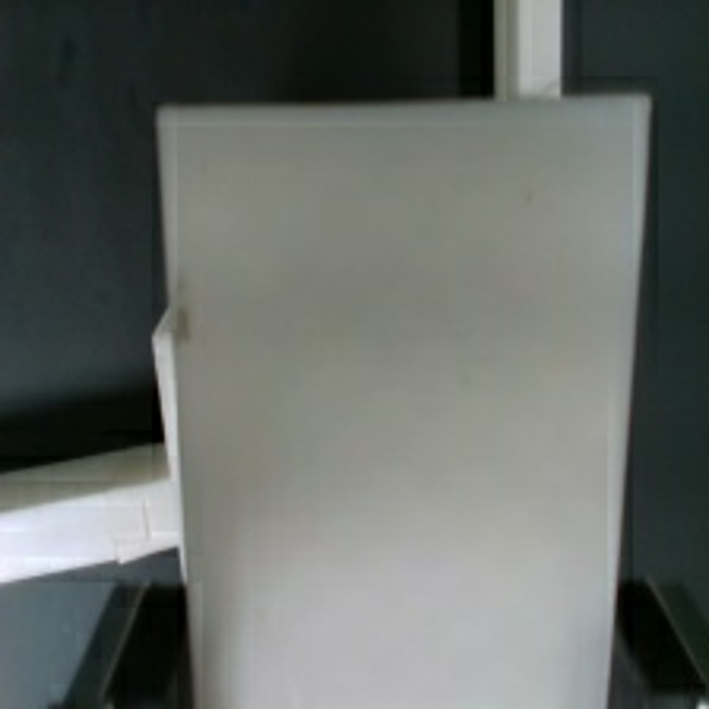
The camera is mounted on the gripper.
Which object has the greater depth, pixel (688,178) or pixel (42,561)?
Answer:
pixel (688,178)
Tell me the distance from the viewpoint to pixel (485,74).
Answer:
around 25 centimetres
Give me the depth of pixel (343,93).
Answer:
around 25 centimetres
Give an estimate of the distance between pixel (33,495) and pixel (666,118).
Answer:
around 33 centimetres
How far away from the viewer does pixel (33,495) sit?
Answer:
around 23 centimetres
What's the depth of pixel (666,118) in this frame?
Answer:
around 26 centimetres
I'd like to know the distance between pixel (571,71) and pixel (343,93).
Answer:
around 12 centimetres
